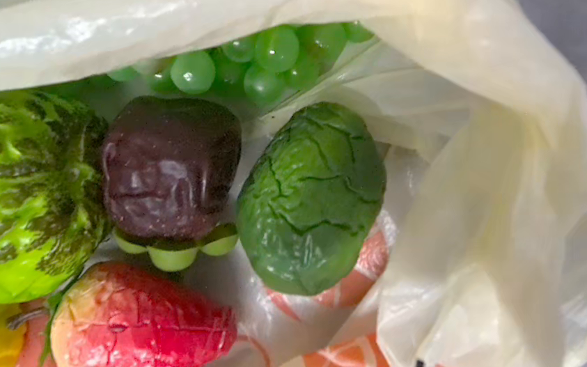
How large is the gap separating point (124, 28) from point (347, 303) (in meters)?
0.153

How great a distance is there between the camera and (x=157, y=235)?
183 millimetres

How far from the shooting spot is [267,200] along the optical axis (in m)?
0.175

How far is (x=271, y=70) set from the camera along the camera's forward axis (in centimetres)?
19.5

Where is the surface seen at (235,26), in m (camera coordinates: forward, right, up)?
(0.114, -0.014, 0.037)

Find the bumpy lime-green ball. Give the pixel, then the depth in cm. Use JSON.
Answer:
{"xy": [12, 196], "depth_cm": 16.0}

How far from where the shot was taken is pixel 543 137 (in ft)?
0.376

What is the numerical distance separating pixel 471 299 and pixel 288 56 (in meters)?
0.110

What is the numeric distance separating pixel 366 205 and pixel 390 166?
47 mm

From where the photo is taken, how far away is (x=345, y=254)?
0.179m

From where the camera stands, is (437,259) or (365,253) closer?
(437,259)

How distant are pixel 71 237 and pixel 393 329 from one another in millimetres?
121

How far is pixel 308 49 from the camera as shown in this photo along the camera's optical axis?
19.8 cm

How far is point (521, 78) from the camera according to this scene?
0.108 meters

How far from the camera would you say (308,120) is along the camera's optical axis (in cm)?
18.3

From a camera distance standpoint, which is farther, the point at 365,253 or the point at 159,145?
the point at 365,253

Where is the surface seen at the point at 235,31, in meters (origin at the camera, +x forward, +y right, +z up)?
(0.117, -0.015, 0.037)

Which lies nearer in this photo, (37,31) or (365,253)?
(37,31)
